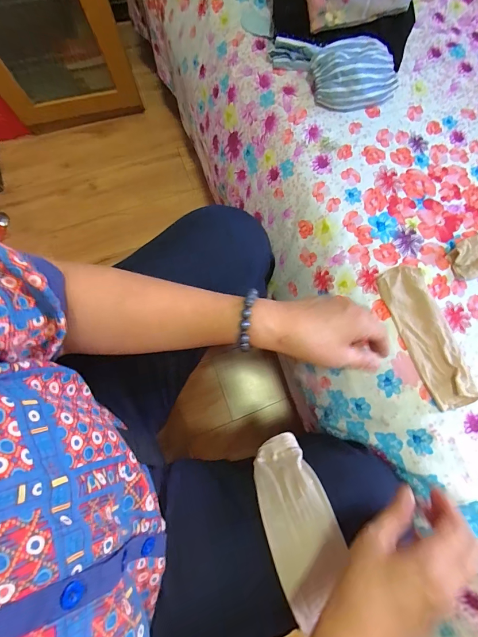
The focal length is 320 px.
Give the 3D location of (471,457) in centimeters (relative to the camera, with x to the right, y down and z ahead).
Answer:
(27.1, 15.6, 37.6)

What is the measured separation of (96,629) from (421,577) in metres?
0.225

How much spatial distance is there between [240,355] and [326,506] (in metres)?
0.531

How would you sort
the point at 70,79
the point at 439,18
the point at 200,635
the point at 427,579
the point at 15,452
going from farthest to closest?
the point at 70,79 > the point at 439,18 > the point at 200,635 > the point at 427,579 > the point at 15,452

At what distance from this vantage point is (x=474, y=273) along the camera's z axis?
15.45 inches

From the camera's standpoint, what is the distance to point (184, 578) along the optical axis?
0.392 metres

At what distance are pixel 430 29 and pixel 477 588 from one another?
0.777 m

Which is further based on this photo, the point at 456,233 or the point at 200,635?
the point at 456,233

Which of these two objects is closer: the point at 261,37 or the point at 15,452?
the point at 15,452

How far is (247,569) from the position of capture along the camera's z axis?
388 millimetres

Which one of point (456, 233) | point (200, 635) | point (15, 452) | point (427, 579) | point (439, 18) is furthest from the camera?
point (439, 18)

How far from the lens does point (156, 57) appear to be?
2.459ft

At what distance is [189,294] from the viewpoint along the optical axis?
0.318 m

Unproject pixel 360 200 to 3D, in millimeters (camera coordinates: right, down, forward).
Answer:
(175, -172, 432)

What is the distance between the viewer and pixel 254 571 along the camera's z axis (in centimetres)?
38.5

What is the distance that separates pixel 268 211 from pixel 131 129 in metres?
0.710

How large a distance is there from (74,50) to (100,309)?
33.30 inches

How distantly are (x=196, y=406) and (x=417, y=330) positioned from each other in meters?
0.591

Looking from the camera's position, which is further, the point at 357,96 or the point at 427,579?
the point at 357,96

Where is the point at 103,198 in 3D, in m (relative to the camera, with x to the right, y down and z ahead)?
(-0.402, -0.371, 0.968)

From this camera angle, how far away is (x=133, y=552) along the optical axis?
30.0 cm

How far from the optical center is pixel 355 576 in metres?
0.280

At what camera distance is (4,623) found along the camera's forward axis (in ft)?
0.678
